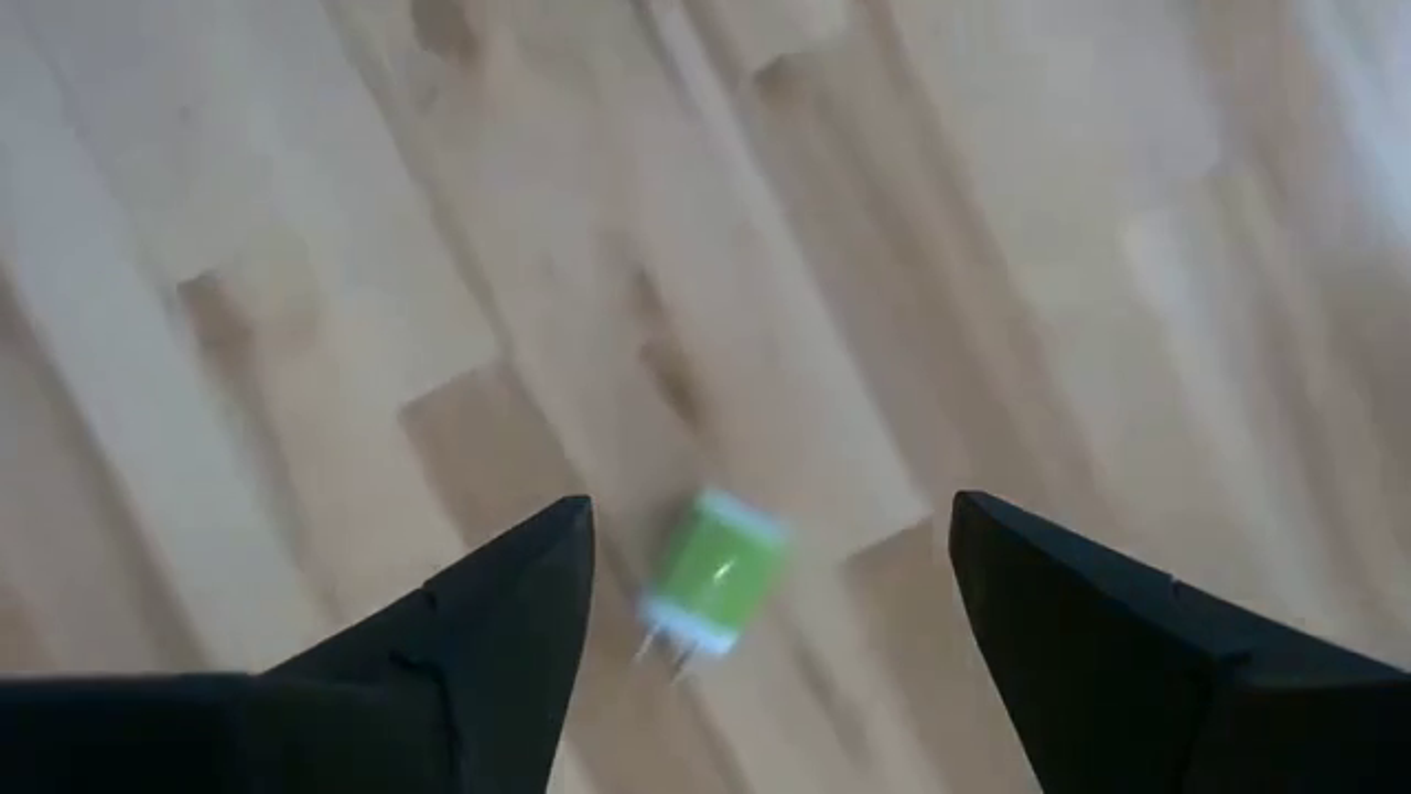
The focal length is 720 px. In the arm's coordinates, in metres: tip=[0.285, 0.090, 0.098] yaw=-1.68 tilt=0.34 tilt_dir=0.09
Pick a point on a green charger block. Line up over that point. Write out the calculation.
Green charger block: pixel (728, 550)
Where the gripper would land: (782, 452)
Offset right in the picture ≈ -0.015 m
Offset up in the picture ≈ -0.023 m
Picture right, in the arm's axes = (cos(yaw), sin(yaw)) = (cos(-1.68), sin(-1.68)) = (-0.109, -0.994)
Picture up, in the arm's axes = (-sin(yaw), cos(yaw)) = (0.994, -0.109)
Move = offset right · picture right + offset up · picture up = -0.015 · (-0.109, -0.994) + (-0.023) · (0.994, -0.109) = (-0.021, 0.017) m
Goal = tip + move = (0.285, 0.090) + (-0.021, 0.017) = (0.264, 0.107) m
Distance to move = √((-0.021)² + 0.017²) = 0.027 m
Lined up already (within 0.02 m)? 0.027 ≥ 0.02, so no
